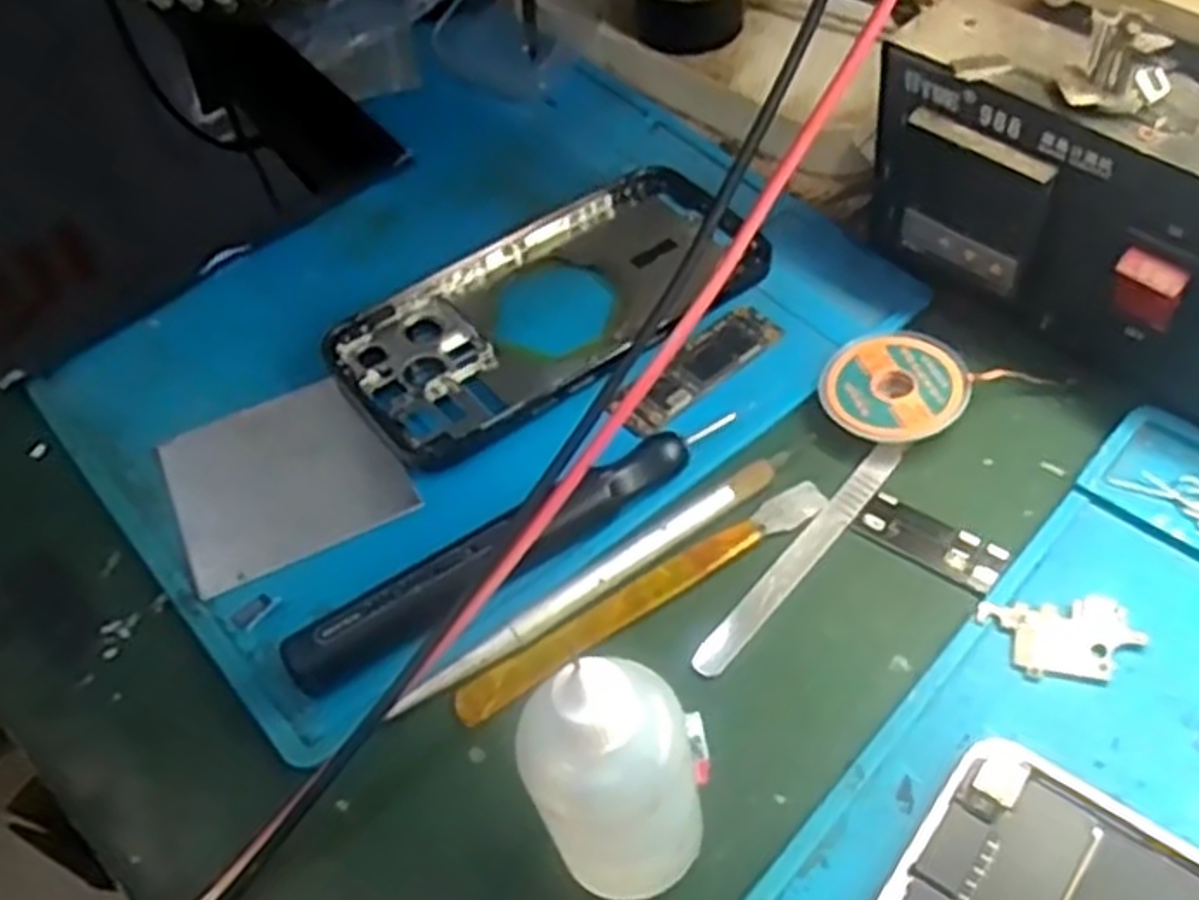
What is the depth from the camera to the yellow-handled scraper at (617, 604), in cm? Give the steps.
Edges: (454, 715), (820, 489)
Actual size across the line of sight ≈ 12.1 cm
Size in pixels = sqrt((820 - 454)^2 + (715 - 489)^2) = 430 px
Focal length ≈ 1050 px
Depth = focal length * actual size / size in pixels = 1050 * 12.1 / 430 = 29.5 cm
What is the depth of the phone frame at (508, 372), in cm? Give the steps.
Edges: (348, 395), (710, 199)
Actual size across the line of sight ≈ 14.0 cm
Size in pixels = sqrt((710 - 348)^2 + (395 - 199)^2) = 412 px
Depth = focal length * actual size / size in pixels = 1050 * 14.0 / 412 = 35.7 cm
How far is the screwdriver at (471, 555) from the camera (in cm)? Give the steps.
Edges: (290, 677), (682, 438)
Actual size across the line of sight ≈ 13.0 cm
Size in pixels = sqrt((682 - 290)^2 + (677 - 438)^2) = 459 px
Depth = focal length * actual size / size in pixels = 1050 * 13.0 / 459 = 29.7 cm
